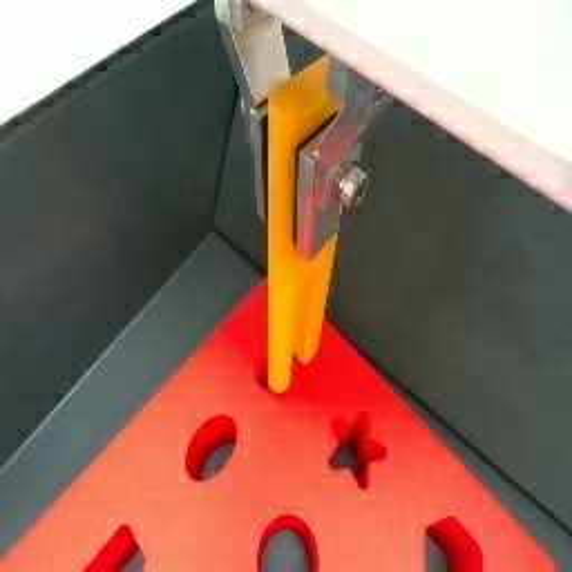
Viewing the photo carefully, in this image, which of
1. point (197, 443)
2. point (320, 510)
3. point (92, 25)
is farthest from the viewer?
point (92, 25)

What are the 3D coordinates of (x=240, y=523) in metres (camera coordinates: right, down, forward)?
(-0.023, 0.106, 0.206)

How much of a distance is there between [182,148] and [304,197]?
223mm

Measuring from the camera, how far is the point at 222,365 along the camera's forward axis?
0.824ft

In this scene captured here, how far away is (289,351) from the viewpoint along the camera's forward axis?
0.683 feet

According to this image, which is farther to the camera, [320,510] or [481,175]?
[481,175]

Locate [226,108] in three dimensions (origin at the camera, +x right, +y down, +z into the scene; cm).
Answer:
(-5.2, -13.1, 34.2)

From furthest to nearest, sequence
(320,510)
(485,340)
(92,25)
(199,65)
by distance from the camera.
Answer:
(92,25) → (199,65) → (485,340) → (320,510)

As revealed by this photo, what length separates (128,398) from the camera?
0.290 m

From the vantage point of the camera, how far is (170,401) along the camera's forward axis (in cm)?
23.9

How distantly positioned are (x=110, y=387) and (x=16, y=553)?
108mm

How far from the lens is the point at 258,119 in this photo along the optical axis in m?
0.124

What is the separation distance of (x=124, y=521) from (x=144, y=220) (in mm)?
182

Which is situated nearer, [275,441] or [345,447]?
[275,441]

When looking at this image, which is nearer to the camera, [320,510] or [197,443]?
[320,510]

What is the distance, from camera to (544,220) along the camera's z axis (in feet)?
0.780

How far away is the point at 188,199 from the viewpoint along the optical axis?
1.109 ft

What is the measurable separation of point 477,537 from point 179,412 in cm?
19.3

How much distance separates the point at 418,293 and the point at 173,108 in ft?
0.776

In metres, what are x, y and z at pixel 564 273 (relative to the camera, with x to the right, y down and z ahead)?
(0.194, -0.006, 0.235)

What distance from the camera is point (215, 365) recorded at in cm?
25.1

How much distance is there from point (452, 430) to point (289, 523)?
14.5 centimetres

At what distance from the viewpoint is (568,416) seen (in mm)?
240
